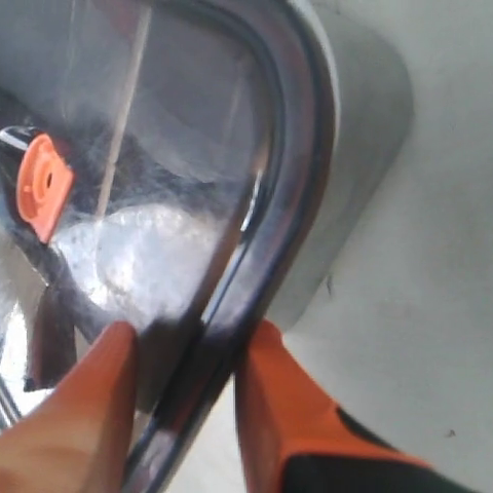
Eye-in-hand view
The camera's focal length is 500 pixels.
(1) If the gripper moves 42 millimetres straight forward, do its fingertips undershoot the position level with the steel lunch box @ (163, 134)?
[a] Yes
[b] No
Solution: b
(2) Is the lid @ (154, 154) within a 130 millimetres straight-line reach from the fingertips of the gripper?
[a] No
[b] Yes
Solution: b
